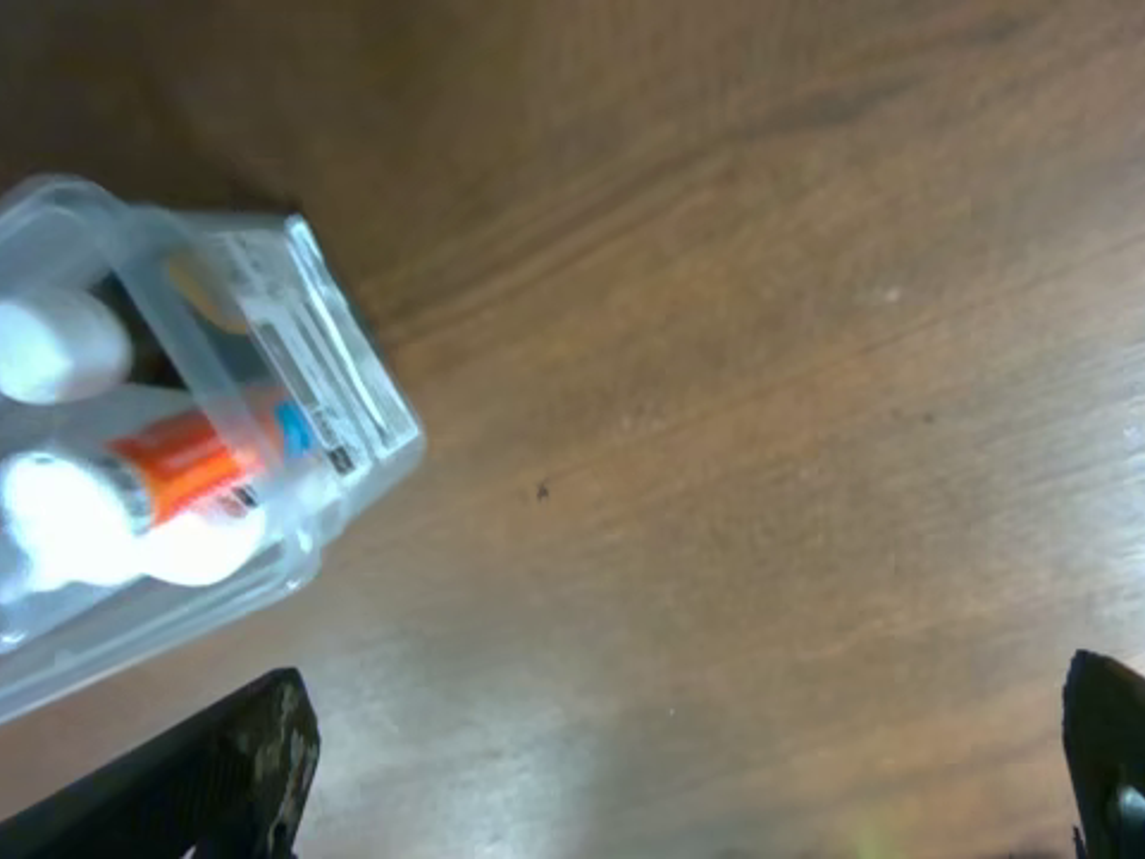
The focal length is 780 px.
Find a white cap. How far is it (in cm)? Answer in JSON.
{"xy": [48, 342], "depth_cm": 20.6}
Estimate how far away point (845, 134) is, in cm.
25.3
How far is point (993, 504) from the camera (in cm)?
27.9
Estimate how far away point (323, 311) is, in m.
0.288
